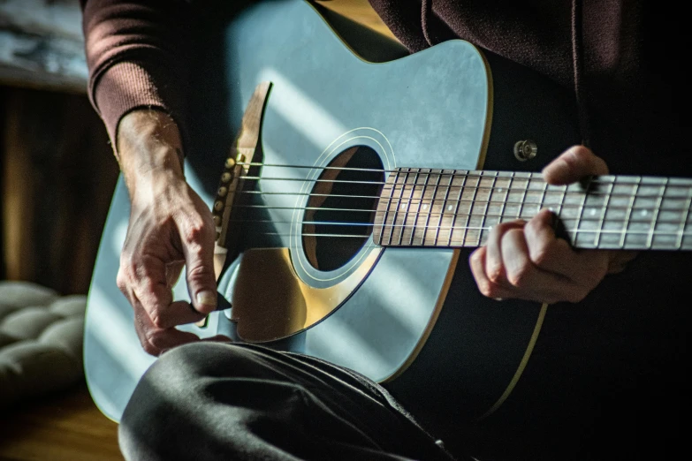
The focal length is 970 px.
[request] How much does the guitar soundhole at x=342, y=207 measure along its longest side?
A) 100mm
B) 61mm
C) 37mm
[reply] A) 100mm
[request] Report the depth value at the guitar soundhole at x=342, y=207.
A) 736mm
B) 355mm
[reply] A) 736mm
